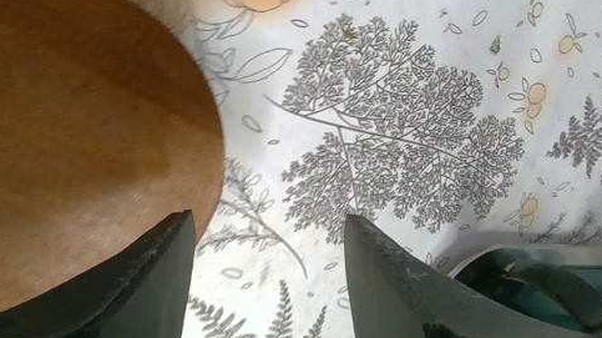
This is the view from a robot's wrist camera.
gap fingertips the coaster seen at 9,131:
2.9in
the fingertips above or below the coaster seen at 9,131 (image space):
below
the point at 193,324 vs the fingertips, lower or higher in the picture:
lower
